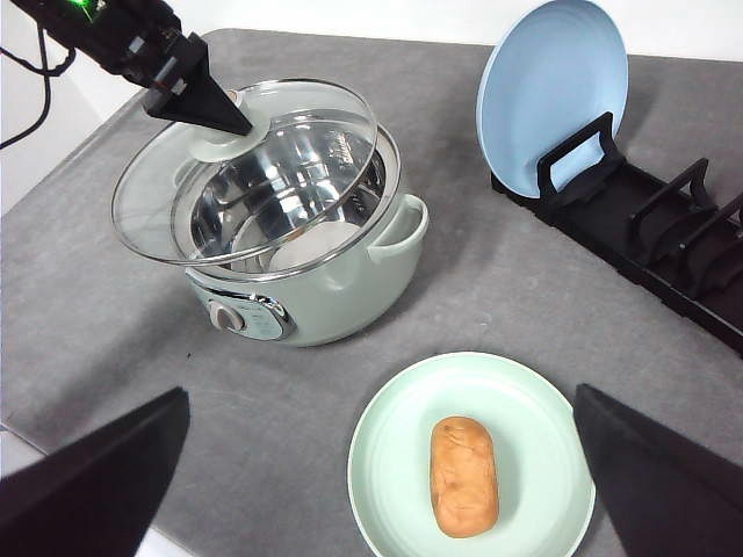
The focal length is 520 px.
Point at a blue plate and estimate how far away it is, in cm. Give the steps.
Position in the image: (555, 72)
Opposite edges: (480, 148), (619, 34)
Span in the image = √((619 - 480)² + (148 - 34)²) = 180 px
Real span ≈ 19.3 cm
Depth = focal length × real span / span in the image = 520 × 19.3 / 180 = 55.8 cm
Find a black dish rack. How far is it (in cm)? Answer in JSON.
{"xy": [612, 209], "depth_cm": 57.6}
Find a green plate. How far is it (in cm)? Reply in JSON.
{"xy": [546, 486], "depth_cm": 42.6}
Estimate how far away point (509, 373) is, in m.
0.477
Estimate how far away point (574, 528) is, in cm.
39.8
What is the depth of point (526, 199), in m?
0.601
